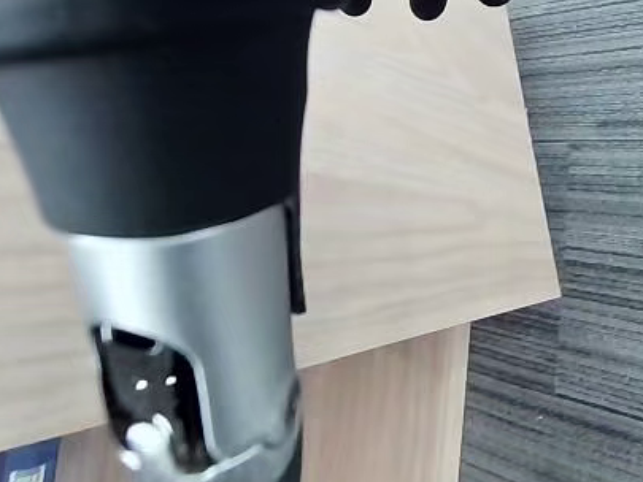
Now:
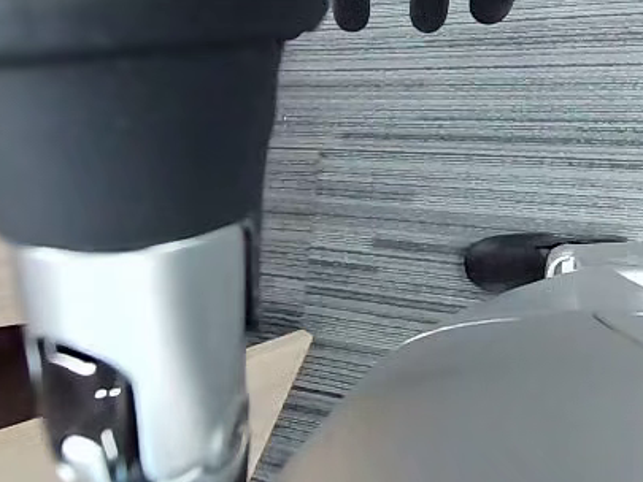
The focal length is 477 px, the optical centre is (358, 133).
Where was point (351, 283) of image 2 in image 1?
[620, 288]
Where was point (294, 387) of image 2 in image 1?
[555, 394]
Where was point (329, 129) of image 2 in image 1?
[580, 118]
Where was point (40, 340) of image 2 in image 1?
on the gripper
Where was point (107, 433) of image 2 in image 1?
moved
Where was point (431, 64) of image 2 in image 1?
out of view
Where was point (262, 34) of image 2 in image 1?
on the gripper
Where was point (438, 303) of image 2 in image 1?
out of view
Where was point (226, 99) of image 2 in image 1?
on the gripper
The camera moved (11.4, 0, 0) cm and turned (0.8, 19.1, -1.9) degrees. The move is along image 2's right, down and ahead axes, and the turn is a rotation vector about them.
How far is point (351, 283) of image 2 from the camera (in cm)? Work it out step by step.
Match in image 1: (620, 288)
Lens distortion: small
Corrected for the turn = (620, 288) rotated by (-0.8, -19.1, 1.9) degrees = (435, 283)
Parallax in x = 435 − 351 = 84 px
Pixels from centre = 435 − 358 = 77 px
Depth = (focal length × move right − pixels from centre × move ahead) / parallax = (477 × 11.4 − 77 × 0) / 84 = (5437.8 − 0) / 84 = 5437.8 / 84 = 64.7 cm
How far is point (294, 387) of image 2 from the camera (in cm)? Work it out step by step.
Match in image 1: (555, 394)
Lens distortion: small
Corrected for the turn = (555, 394) rotated by (-0.8, -19.1, 1.9) degrees = (379, 387)
Parallax in x = 379 − 294 = 85 px
Pixels from centre = 379 − 358 = 21 px
Depth = (focal length × move right − pixels from centre × move ahead) / parallax = (477 × 11.4 − 21 × 0) / 85 = (5437.8 − 0) / 85 = 5437.8 / 85 = 64.0 cm
